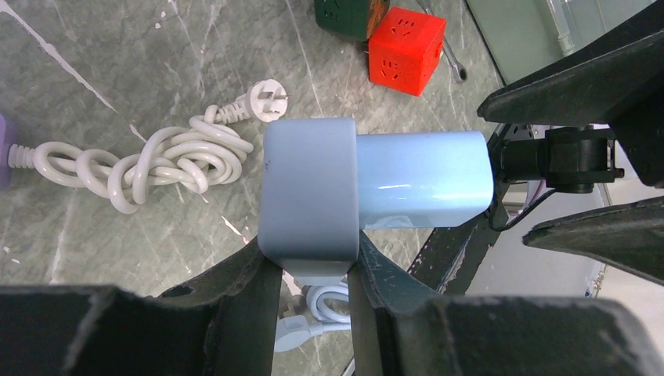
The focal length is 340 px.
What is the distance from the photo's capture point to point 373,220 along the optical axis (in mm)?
109

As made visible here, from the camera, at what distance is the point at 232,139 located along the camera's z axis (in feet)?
0.803

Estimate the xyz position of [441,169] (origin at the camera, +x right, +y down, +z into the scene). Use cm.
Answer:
(3.4, -0.6, 10.3)

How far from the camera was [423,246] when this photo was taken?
1.446 feet

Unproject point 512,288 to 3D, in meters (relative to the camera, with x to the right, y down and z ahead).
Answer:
(0.304, 0.165, 0.562)

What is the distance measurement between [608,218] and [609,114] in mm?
73

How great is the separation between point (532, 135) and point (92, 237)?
0.634 meters

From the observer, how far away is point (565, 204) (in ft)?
2.221

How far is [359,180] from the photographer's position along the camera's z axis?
10.1cm

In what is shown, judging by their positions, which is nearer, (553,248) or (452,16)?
(553,248)

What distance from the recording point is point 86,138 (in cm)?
23.6

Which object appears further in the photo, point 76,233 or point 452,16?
point 452,16

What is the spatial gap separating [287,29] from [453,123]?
0.269 m

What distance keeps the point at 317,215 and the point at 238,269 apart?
27 millimetres

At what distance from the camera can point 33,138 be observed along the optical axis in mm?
220

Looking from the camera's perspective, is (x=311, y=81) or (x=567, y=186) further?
(x=567, y=186)

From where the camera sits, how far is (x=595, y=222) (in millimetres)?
115

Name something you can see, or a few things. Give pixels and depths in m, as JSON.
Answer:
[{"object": "power strip", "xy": [309, 196], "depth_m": 0.091}, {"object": "plug", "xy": [267, 100], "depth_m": 0.271}]
